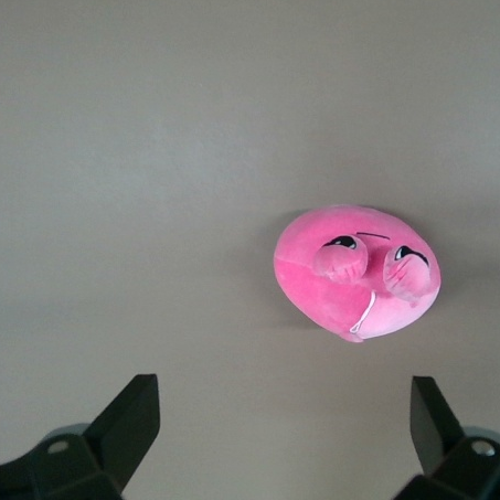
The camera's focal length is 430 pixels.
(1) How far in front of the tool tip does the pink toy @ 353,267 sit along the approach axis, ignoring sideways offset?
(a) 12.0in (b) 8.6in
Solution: b
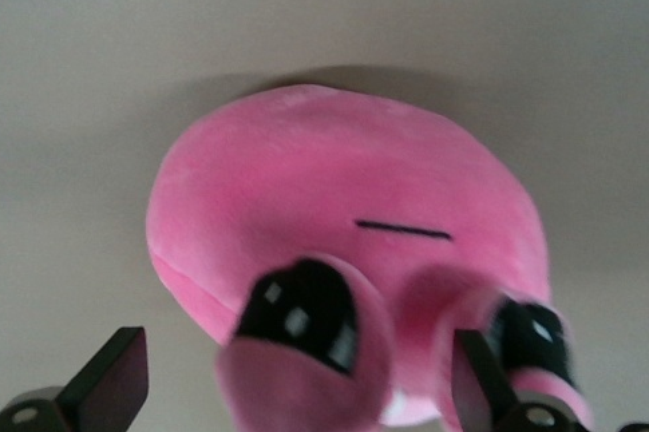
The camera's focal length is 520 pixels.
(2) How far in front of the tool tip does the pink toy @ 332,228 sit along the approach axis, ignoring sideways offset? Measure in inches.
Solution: 0.8in.
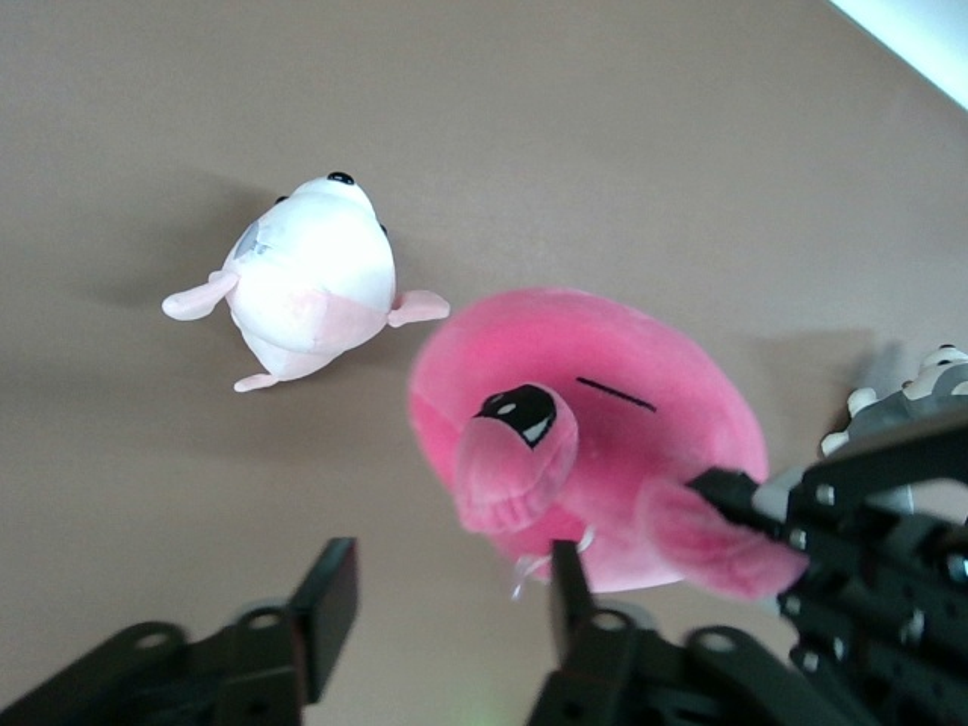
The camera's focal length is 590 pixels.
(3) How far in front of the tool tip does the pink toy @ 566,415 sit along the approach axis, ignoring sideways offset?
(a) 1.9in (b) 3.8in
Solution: b
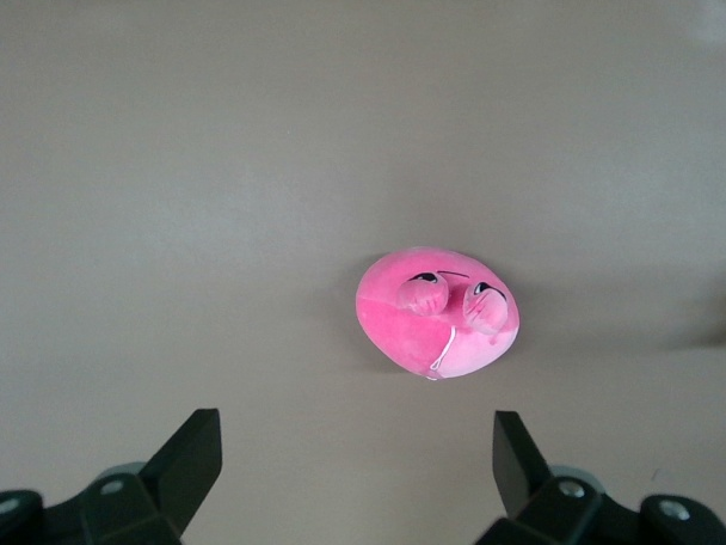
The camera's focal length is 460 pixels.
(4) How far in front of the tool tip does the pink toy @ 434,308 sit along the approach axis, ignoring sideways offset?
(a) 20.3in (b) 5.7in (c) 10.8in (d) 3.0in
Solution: c
